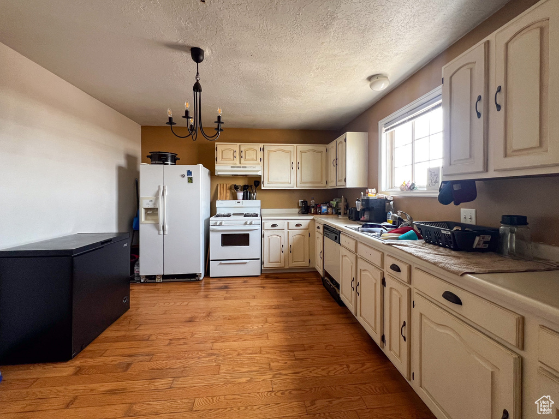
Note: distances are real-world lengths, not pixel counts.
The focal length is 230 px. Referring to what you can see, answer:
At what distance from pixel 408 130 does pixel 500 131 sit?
1445 millimetres

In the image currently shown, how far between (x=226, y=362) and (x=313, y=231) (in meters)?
2.25

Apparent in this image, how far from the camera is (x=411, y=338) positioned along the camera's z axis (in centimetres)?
133

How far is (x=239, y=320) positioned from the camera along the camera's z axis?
2248mm

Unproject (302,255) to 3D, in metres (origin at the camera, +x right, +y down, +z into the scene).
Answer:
(0.36, 0.71, 3.62)

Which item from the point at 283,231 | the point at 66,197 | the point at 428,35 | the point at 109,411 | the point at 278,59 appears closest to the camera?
the point at 109,411

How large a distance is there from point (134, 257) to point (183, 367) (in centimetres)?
242

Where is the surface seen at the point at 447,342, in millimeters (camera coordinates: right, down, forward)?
(751, 597, 1037)

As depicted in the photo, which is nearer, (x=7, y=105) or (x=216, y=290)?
(x=7, y=105)

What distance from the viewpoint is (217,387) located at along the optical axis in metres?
1.46

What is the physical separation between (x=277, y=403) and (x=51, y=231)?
98.9 inches

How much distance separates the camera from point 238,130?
4.11 metres

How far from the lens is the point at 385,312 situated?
63.1 inches

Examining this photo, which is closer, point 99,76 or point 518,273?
point 518,273

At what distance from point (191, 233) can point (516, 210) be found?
3251 millimetres

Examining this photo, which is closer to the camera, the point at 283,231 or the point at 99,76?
the point at 99,76

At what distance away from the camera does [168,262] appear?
3.24m

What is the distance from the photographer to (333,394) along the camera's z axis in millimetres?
1410

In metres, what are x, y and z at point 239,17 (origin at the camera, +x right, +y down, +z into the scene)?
(-0.27, -1.29, 1.55)

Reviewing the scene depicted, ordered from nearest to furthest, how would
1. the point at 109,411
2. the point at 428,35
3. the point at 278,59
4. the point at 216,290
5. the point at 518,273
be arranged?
the point at 518,273 < the point at 109,411 < the point at 428,35 < the point at 278,59 < the point at 216,290

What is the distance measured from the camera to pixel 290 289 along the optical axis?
9.87 feet

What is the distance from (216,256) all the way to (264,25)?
2.82m

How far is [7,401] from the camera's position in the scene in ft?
4.46
